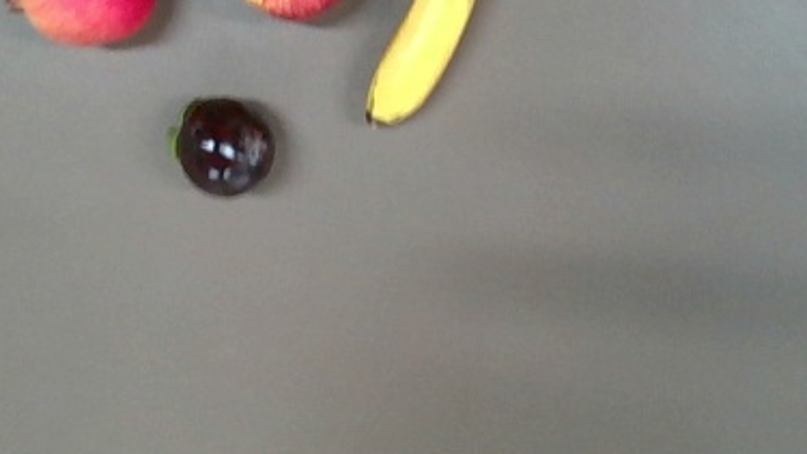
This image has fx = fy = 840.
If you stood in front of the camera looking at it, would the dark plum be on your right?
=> yes
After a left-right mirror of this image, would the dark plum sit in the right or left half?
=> right
